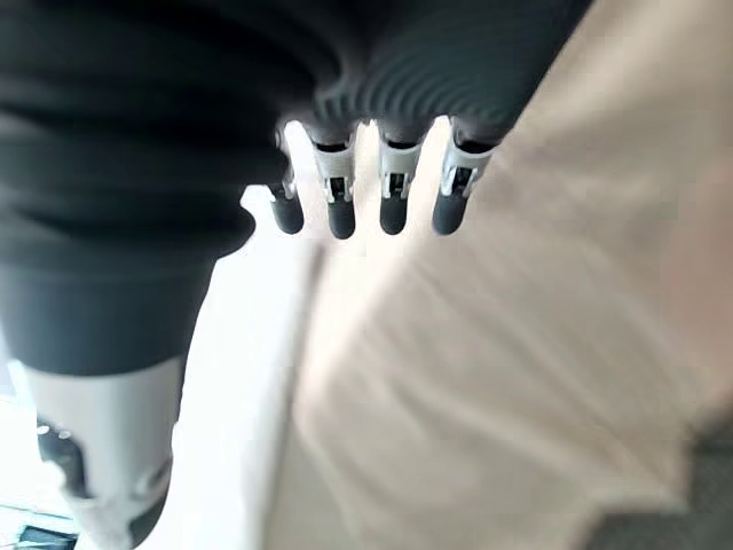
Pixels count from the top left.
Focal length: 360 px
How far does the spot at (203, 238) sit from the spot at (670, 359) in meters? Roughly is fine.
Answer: Approximately 0.39 m.
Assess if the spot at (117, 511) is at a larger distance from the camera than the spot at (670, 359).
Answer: No.
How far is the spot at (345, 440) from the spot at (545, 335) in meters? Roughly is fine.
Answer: Approximately 0.20 m.
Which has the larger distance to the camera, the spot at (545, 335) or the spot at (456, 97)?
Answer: The spot at (545, 335).
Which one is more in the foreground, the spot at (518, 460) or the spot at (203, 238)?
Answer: The spot at (203, 238).
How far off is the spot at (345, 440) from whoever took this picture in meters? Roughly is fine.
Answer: Approximately 0.34 m.
